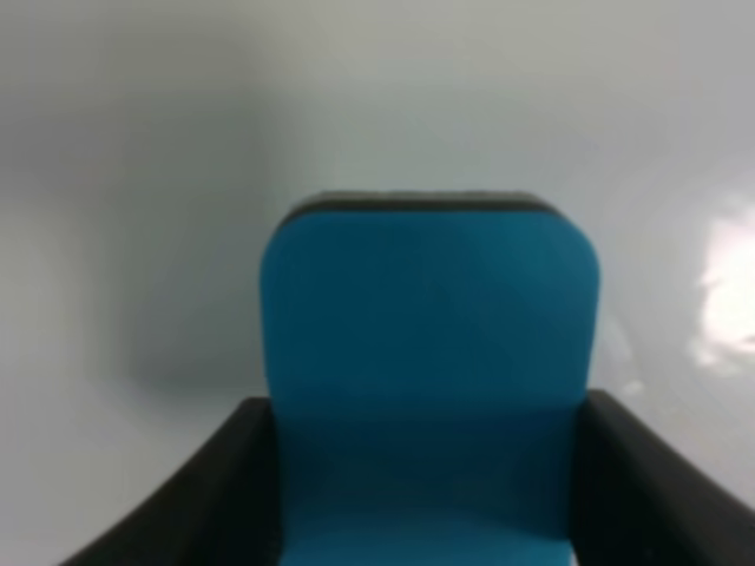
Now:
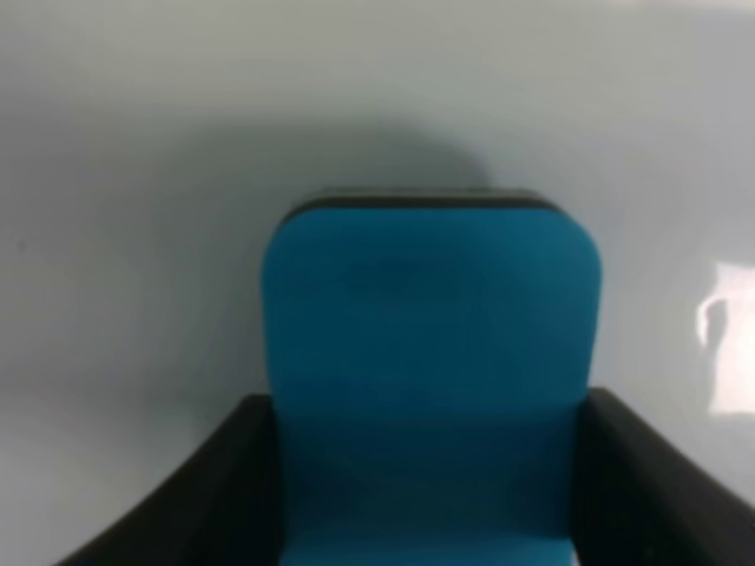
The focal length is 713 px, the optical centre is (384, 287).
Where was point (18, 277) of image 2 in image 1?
out of view
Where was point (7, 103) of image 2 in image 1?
out of view
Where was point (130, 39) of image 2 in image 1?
out of view
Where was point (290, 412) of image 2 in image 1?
moved
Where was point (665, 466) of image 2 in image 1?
on the gripper
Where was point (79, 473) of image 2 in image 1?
out of view
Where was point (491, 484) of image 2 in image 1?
on the gripper
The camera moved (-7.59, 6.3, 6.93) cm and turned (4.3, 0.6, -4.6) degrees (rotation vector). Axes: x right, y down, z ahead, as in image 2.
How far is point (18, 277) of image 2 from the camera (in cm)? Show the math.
In image 1: out of view, so can't triangulate
Depth by eye ≈ 15.0 cm
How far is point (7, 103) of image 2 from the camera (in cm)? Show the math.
In image 1: out of view, so can't triangulate
Depth by eye ≈ 14.2 cm
